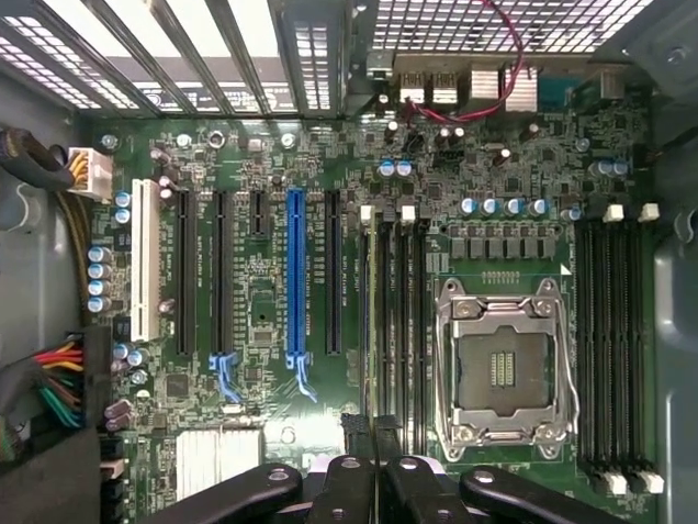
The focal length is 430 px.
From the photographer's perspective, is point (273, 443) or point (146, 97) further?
point (273, 443)

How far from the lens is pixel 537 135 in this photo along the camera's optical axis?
25.1 centimetres

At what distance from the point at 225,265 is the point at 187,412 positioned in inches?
3.36

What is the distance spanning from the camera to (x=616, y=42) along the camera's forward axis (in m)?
0.205

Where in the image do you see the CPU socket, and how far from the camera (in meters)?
(504, 367), 0.243 meters

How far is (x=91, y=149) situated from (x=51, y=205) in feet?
0.115

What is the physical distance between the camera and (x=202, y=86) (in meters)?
0.209

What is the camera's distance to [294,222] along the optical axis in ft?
0.786

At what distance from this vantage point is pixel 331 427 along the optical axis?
0.792 feet

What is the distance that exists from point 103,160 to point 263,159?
86 millimetres

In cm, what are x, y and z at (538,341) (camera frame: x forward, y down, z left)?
(24.4, 4.5, -10.8)

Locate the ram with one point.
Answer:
(372, 318)

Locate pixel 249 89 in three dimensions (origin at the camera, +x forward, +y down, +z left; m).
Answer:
(0.213, -0.085, 0.049)

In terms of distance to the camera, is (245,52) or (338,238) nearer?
(245,52)

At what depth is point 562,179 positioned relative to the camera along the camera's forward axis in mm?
251

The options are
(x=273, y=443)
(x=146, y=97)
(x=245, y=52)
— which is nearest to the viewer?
(x=245, y=52)

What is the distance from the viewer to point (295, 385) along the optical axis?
242 millimetres

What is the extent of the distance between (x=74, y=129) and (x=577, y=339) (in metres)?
0.307

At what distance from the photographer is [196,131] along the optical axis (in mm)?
246
